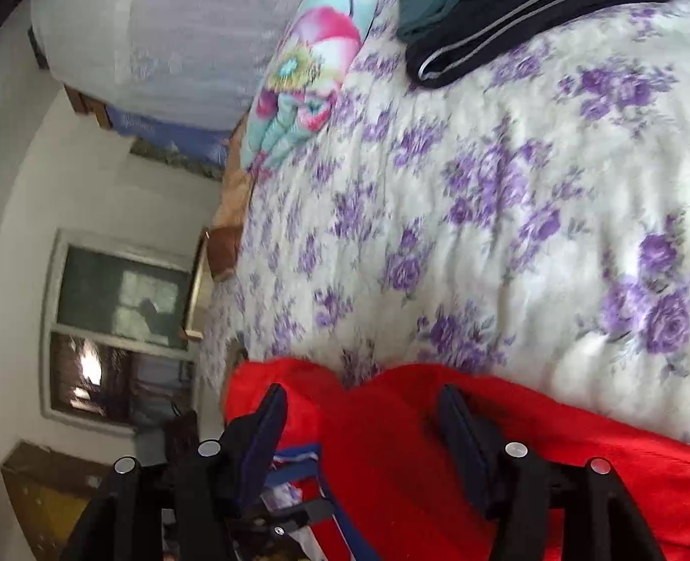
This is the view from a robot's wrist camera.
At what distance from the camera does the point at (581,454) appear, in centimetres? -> Approximately 6.4 centimetres.
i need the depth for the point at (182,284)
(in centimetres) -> Approximately 170.2 centimetres.
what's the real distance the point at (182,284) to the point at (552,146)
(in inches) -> Approximately 75.9 inches.
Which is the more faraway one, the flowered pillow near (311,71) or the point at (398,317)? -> The flowered pillow near (311,71).
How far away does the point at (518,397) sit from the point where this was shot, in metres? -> Approximately 0.091 metres.
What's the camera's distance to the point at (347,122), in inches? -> Approximately 13.2 inches.
